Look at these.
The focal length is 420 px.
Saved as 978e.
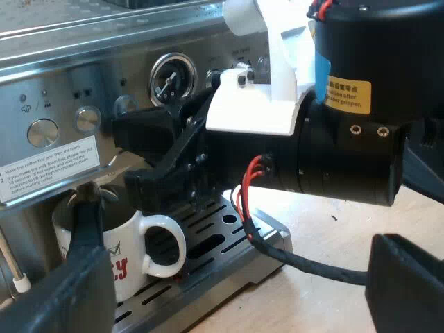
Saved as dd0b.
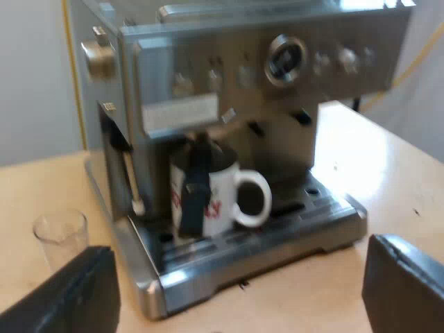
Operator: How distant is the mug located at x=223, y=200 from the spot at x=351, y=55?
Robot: About 20.5 cm apart.
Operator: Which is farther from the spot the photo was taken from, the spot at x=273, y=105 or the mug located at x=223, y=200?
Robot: The mug located at x=223, y=200 is deeper.
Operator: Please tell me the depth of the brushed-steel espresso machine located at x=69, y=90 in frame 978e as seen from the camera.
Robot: Depth: 26.9 cm.
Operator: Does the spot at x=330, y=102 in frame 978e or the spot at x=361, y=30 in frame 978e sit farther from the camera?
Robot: The spot at x=330, y=102 in frame 978e is farther.
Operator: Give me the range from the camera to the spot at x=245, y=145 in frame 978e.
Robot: Depth: 23.1 cm.
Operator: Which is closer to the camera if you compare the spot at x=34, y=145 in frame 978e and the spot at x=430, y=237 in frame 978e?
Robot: It looks like the spot at x=34, y=145 in frame 978e is nearer.
